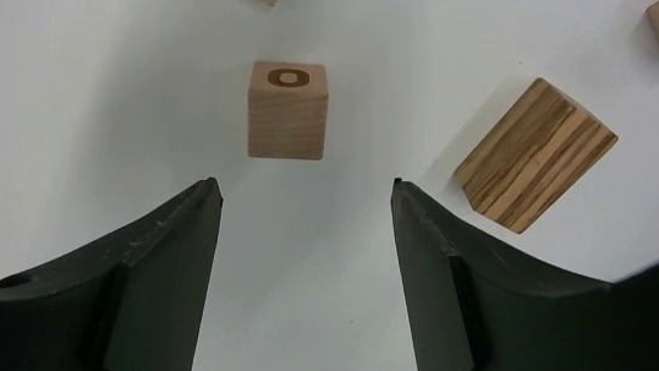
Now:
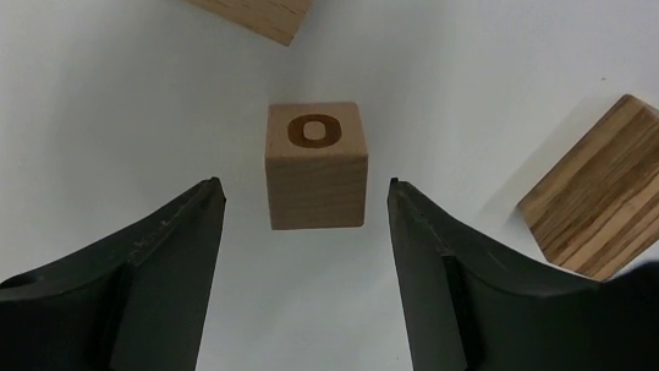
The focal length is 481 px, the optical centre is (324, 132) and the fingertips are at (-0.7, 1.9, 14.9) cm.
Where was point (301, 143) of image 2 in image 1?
[277, 83]
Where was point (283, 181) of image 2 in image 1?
[260, 112]
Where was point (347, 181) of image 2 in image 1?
[311, 117]
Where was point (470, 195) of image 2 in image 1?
[416, 158]
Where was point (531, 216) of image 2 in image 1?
[463, 177]
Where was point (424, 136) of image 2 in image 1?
[382, 102]
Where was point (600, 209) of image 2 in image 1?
[513, 163]
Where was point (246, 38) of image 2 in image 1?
[242, 2]
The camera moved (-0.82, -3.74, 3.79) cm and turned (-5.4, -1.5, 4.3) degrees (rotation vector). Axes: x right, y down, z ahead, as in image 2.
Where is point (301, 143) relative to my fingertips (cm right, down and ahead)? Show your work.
In image 1: (277, 83)
Lens distortion: small
Corrected for the turn = (277, 83) rotated by (5.4, 1.5, -4.3) degrees = (284, 40)
Parallax in y = 40 − 143 = -103 px
Pixels from centre = 40 − 132 = -92 px
Depth = (focal length × move down − pixels from centre × move ahead) / parallax = (481 × (-3.74) − (-92) × 3.79) / (-103) = (-1798.94 − (-348.68)) / (-103) = -1450.26 / (-103) = 14.1 cm
Right of the camera = (x − centre x) × depth / focal length = (301 − 324) × 14.1 / 481 = -0.7 cm
Down from the camera = (y − centre y) × depth / focal length = (143 − 132) × 14.1 / 481 = 0.3 cm
From the fingertips = (right, down, depth) − fingertips = (-0.7, 0.3, 14.1) − (-0.7, 1.9, 14.9) = (0.0, -1.6, -0.8) cm
Between the fingers? maybe
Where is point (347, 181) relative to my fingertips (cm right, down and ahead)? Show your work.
In image 1: (311, 117)
Lens distortion: small
Corrected for the turn = (311, 117) rotated by (5.4, 1.5, -4.3) degrees = (321, 72)
Parallax in y = 72 − 181 = -109 px
Pixels from centre = 72 − 132 = -60 px
Depth = (focal length × move down − pixels from centre × move ahead) / parallax = (481 × (-3.74) − (-60) × 3.79) / (-109) = (-1798.94 − (-227.4)) / (-109) = -1571.54 / (-109) = 14.4 cm
Right of the camera = (x − centre x) × depth / focal length = (347 − 324) × 14.4 / 481 = 0.7 cm
Down from the camera = (y − centre y) × depth / focal length = (181 − 132) × 14.4 / 481 = 1.5 cm
From the fingertips = (right, down, depth) − fingertips = (0.7, 1.5, 14.4) − (-0.7, 1.9, 14.9) = (1.4, -0.4, -0.5) cm
Between the fingers? yes
